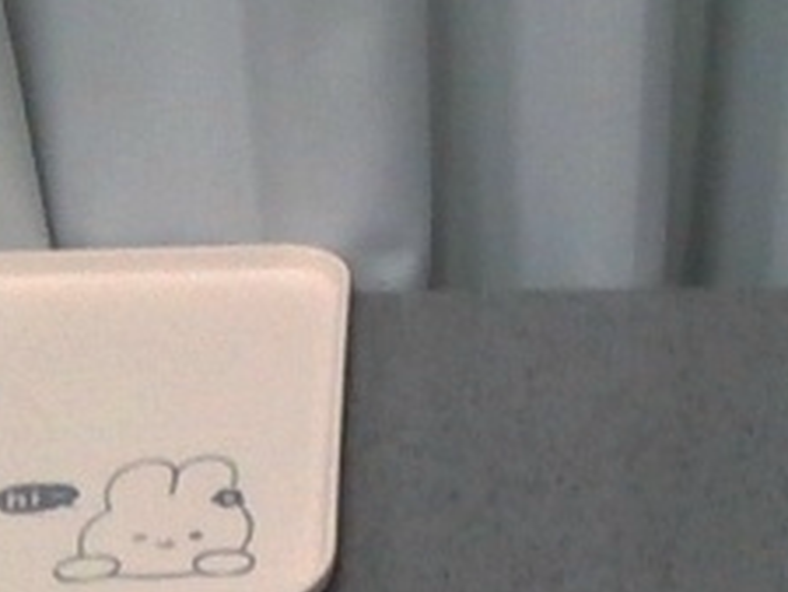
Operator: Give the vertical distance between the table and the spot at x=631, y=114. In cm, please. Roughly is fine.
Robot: 9 cm
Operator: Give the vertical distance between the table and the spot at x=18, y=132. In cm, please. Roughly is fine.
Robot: 8 cm
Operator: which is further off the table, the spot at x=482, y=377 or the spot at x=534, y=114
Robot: The spot at x=534, y=114
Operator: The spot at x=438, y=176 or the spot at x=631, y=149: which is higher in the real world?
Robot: The spot at x=631, y=149
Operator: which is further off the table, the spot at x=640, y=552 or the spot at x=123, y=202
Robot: The spot at x=123, y=202
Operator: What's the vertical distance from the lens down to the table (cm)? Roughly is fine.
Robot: 30 cm
